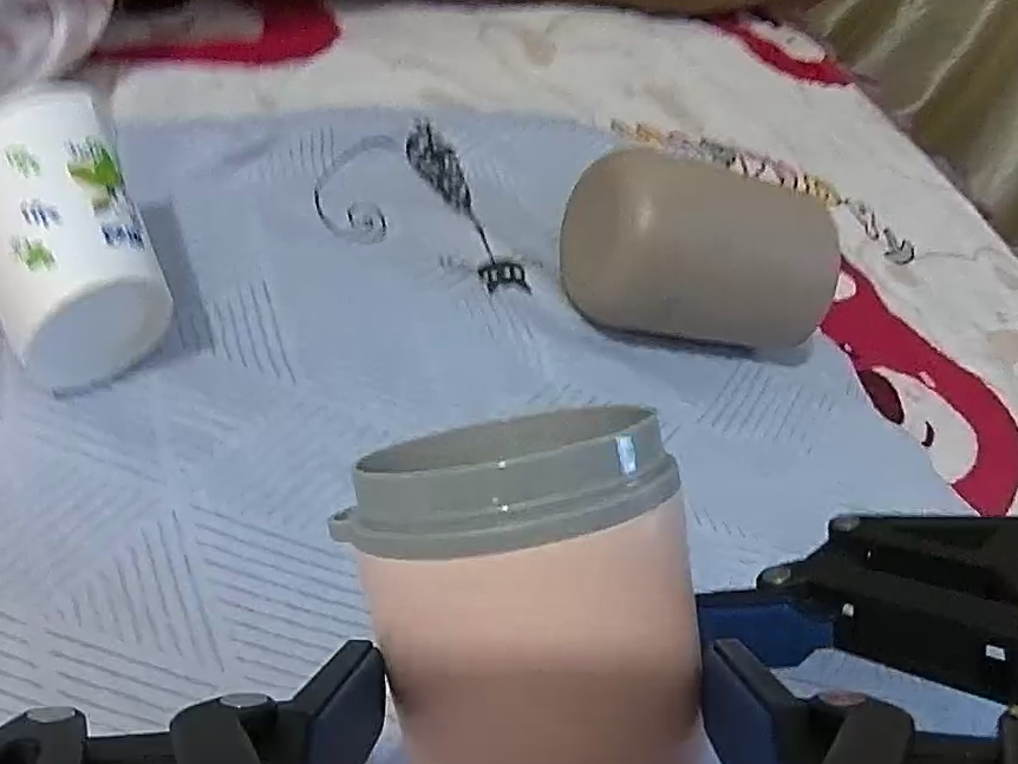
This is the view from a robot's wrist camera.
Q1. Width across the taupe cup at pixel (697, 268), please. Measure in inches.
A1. about 3.0 inches

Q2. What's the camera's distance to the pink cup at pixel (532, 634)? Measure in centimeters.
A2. about 13.0 centimeters

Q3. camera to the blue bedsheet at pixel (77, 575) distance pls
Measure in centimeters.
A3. about 22.1 centimeters

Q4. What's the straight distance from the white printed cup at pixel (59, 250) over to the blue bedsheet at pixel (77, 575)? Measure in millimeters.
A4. about 92 millimeters

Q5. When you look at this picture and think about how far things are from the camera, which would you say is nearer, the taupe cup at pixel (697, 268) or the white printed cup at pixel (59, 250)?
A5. the white printed cup

